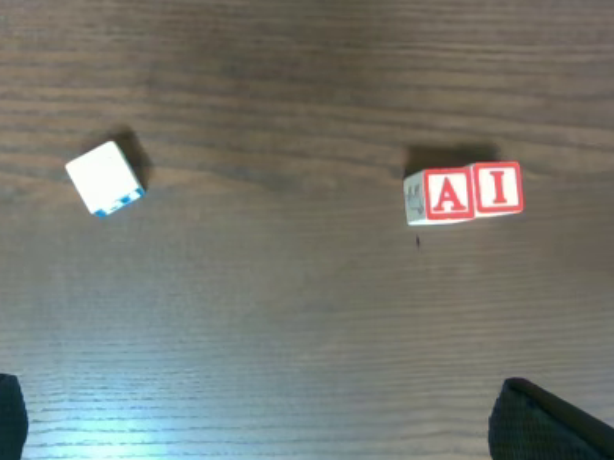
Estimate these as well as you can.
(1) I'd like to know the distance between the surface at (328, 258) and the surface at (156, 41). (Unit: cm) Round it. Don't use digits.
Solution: seventeen centimetres
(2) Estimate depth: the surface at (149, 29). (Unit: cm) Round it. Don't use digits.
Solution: thirty-one centimetres
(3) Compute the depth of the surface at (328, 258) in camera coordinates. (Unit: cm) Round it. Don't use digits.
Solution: thirty-two centimetres
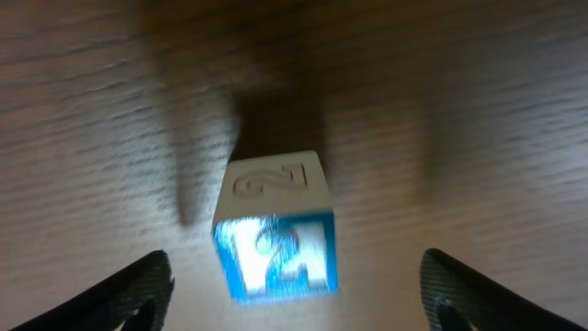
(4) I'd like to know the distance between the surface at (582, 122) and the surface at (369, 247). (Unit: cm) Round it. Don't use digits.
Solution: eight centimetres
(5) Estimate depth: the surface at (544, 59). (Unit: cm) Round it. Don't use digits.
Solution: nine centimetres
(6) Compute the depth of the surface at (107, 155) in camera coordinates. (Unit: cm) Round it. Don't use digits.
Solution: nine centimetres
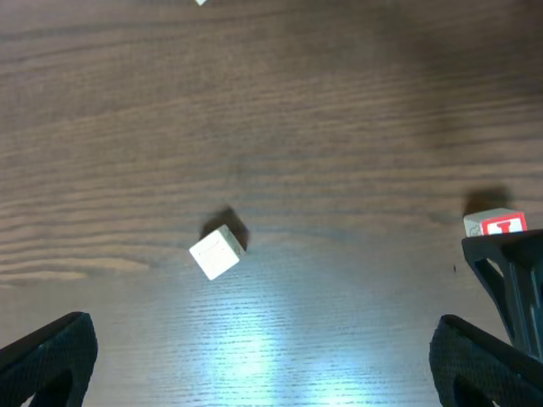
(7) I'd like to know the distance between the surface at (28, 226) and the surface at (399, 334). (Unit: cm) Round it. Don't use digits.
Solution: thirty-four centimetres
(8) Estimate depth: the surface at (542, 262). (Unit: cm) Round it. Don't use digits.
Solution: thirteen centimetres
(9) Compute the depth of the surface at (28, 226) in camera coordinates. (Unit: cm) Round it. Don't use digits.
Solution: thirty-three centimetres
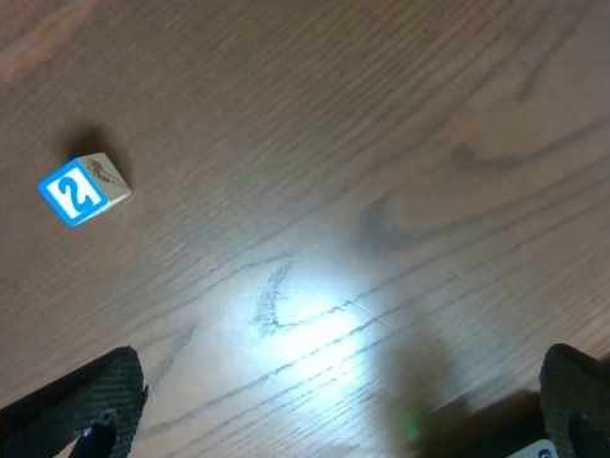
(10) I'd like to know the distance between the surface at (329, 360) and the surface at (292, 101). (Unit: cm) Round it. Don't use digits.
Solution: eighteen centimetres
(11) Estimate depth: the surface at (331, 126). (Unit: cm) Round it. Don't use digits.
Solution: twenty-five centimetres
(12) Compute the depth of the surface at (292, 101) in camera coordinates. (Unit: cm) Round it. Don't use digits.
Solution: twenty-five centimetres
